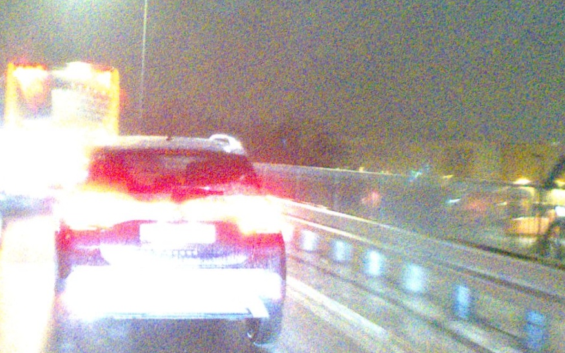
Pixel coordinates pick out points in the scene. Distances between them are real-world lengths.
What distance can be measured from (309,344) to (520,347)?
171 centimetres

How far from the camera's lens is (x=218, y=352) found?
6876 millimetres

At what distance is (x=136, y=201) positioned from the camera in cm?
684

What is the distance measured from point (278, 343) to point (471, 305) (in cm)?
252

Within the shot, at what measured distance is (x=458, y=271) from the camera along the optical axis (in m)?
8.56

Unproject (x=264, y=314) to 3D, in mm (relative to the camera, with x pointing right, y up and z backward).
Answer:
(-128, -877, -6992)

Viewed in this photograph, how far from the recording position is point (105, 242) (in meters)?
6.83

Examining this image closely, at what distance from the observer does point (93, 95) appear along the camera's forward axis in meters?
21.7

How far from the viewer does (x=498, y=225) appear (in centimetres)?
1502

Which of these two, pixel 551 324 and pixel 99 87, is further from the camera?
pixel 99 87

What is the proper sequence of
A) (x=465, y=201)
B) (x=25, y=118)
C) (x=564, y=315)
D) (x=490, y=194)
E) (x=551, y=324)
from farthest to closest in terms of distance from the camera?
1. (x=25, y=118)
2. (x=465, y=201)
3. (x=490, y=194)
4. (x=551, y=324)
5. (x=564, y=315)

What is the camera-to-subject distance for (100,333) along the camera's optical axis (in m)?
6.70

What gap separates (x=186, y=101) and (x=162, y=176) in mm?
518

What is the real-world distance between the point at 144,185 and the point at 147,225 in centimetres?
25

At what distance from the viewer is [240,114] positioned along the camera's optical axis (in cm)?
692

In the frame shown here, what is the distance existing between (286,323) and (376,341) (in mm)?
1698

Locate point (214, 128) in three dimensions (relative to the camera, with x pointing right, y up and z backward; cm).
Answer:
(-47, 31, -715)

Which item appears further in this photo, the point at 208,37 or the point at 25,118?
the point at 25,118

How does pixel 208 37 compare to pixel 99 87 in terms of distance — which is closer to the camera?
pixel 208 37

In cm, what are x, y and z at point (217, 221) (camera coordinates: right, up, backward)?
(-43, -28, -693)

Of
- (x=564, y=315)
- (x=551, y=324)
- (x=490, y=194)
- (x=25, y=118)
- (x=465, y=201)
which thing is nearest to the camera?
(x=564, y=315)

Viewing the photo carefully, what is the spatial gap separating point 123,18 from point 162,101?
0.62m

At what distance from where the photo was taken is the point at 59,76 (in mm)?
21578
